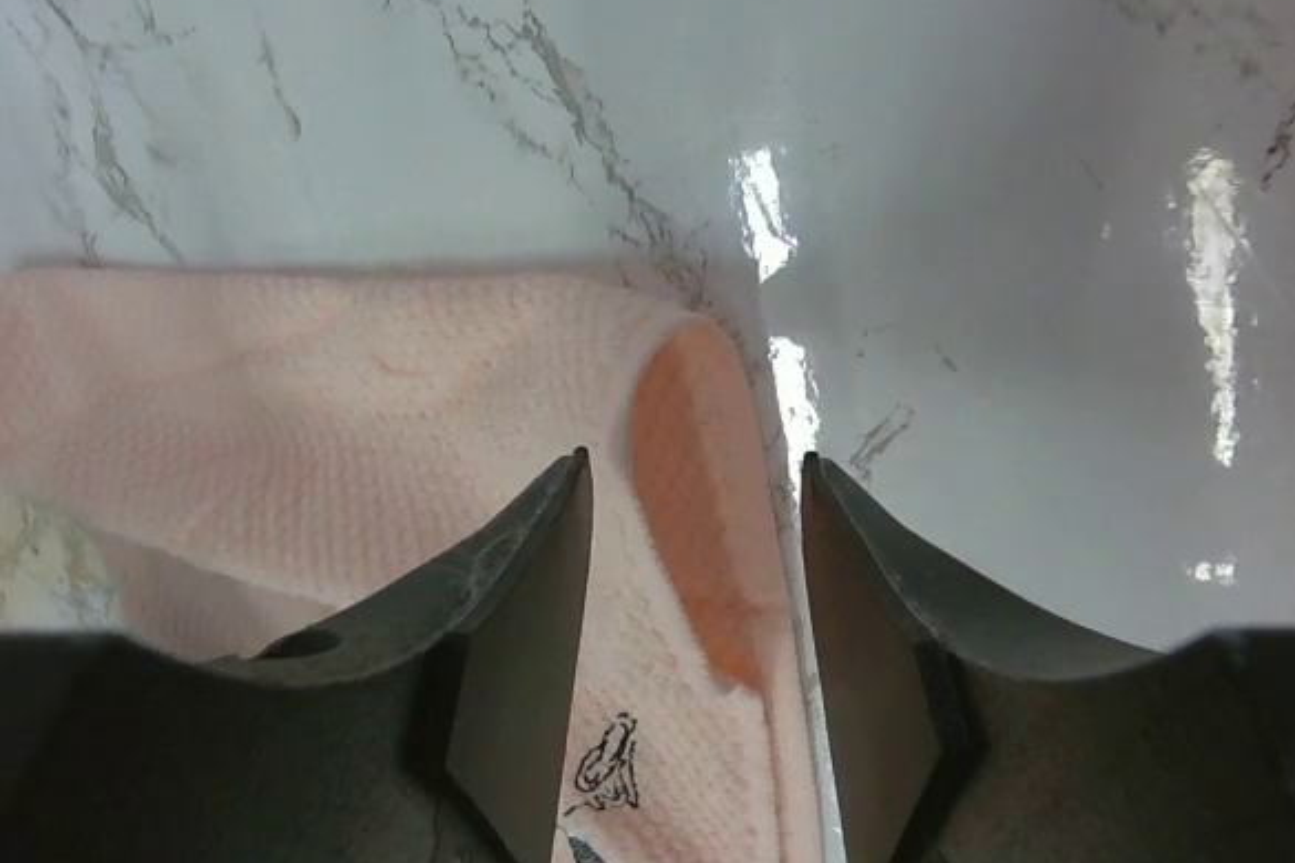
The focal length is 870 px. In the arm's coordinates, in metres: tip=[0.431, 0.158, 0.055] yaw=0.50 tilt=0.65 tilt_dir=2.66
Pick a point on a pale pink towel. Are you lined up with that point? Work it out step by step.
Pale pink towel: at (268, 443)
Where the gripper would land if lowered straight down: (768, 395)
Error right in the image ~ -0.140 m
Error up in the image ~ -0.032 m
Image right, in the arm's axes = (cos(yaw), sin(yaw)) = (cos(0.50), sin(0.50)) = (0.878, 0.479)
Image up, in the arm's axes = (-sin(yaw), cos(yaw)) = (-0.479, 0.878)
Move = error right * image right + error up * image up = -0.140 * (0.878, 0.479) + (-0.032) * (-0.479, 0.878) = (-0.108, -0.095) m
New position = tip + move = (0.431, 0.158) + (-0.108, -0.095) = (0.323, 0.063) m
Distance to move = sqrt((-0.108)**2 + (-0.095)**2) = 0.144 m
Lined up (within 0.02 m)? 0.144 >= 0.02, so no
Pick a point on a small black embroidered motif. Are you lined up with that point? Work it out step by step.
Small black embroidered motif: at (607, 768)
Where the gripper would land if lowered straight down: (768, 395)
Error right in the image ~ -0.041 m
Error up in the image ~ -0.112 m
Image right, in the arm's axes = (cos(yaw), sin(yaw)) = (cos(0.50), sin(0.50)) = (0.878, 0.479)
Image up, in the arm's axes = (-sin(yaw), cos(yaw)) = (-0.479, 0.878)
Move = error right * image right + error up * image up = -0.041 * (0.878, 0.479) + (-0.112) * (-0.479, 0.878) = (0.018, -0.118) m
New position = tip + move = (0.431, 0.158) + (0.018, -0.118) = (0.449, 0.040) m
Distance to move = sqrt(0.018**2 + (-0.118)**2) = 0.119 m
Lined up (within 0.02 m)? 0.119 >= 0.02, so no
